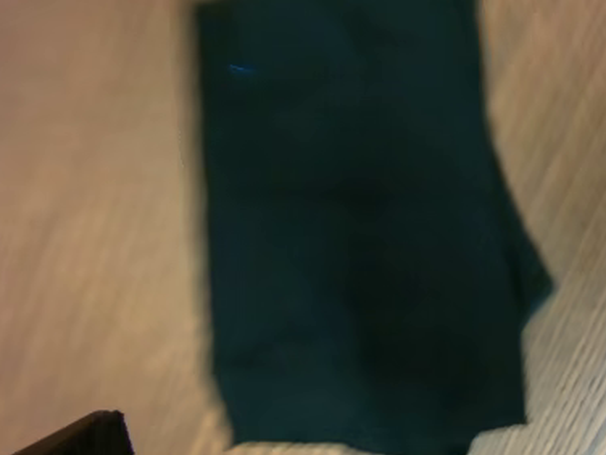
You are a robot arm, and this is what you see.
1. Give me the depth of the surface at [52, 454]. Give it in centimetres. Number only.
7.8
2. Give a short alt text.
Blurry dark cloth on a brown wood-grain surface
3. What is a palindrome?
A palindrome is a word or phrase that reads the same forwards and backwards.
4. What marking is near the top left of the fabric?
There is a small, thin blue streak there.
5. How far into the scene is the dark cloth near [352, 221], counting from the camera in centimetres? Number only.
23.8
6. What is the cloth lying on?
a wood-look surface
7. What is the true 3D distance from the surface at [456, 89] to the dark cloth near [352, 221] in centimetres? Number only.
7.4
